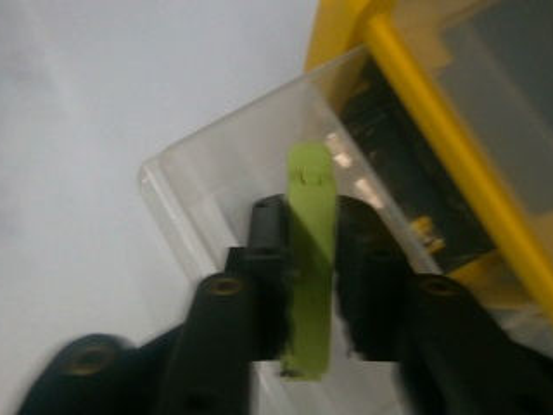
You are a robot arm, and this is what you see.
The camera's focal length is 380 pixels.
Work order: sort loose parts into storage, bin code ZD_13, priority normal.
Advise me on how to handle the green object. Grip it gently from both sides and keep it steady so it doesn't bend or slip.
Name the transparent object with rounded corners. A clear plastic container
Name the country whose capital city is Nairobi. Nairobi is the capital of Kenya.
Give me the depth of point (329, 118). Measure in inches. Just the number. 5.9
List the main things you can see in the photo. Black gripper, green strip, clear plastic container, yellow-framed box, pale surface
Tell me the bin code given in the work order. The bin code is ZD_13.
